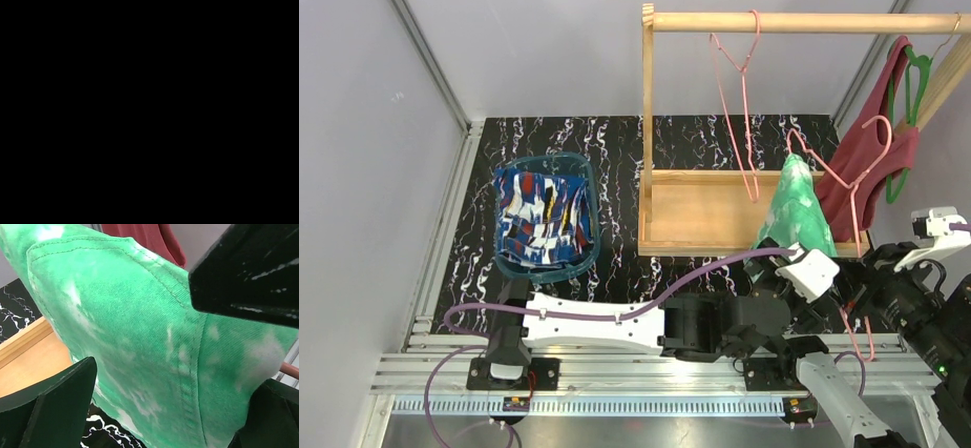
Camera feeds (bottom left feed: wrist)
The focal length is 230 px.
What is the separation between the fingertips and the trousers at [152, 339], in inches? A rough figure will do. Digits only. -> 2
